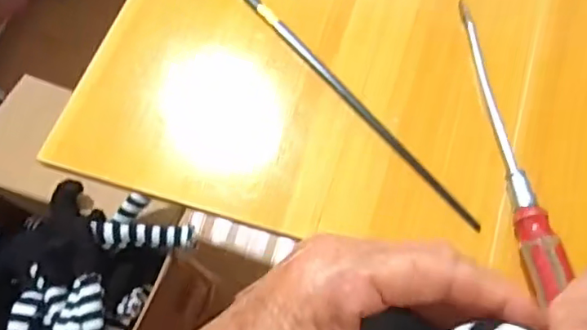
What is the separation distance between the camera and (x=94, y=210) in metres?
0.625

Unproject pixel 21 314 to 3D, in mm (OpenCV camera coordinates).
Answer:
(-274, 152, 592)

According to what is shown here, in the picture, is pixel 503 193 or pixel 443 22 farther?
pixel 443 22

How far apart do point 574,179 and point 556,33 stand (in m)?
0.112

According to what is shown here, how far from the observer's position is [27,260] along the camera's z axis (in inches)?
23.74

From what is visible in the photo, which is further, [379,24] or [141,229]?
[141,229]

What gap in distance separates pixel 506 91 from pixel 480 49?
0.036m

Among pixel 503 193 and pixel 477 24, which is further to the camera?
pixel 477 24

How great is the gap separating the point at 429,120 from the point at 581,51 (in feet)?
0.400

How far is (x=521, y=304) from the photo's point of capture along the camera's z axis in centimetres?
18.0

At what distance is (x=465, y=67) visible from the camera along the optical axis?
1.226 ft

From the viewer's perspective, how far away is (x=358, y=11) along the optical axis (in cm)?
40.1

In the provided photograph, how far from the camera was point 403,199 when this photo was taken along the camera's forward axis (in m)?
0.344

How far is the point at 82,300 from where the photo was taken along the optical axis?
575 millimetres

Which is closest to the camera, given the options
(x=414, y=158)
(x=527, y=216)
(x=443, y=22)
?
(x=527, y=216)

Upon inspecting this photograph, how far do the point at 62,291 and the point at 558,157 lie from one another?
1.643 feet

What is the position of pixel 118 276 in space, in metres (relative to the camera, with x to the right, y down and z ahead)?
(-0.182, 0.117, 0.601)

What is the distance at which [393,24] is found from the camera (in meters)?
0.394

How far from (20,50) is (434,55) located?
936 mm

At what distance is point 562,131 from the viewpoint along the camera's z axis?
34.9 centimetres

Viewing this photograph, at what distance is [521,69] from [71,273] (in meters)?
0.485

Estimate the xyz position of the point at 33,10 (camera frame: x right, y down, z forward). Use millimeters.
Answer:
(-492, -296, 1102)

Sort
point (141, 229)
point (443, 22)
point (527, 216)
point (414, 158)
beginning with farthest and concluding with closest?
point (141, 229) > point (443, 22) > point (414, 158) > point (527, 216)
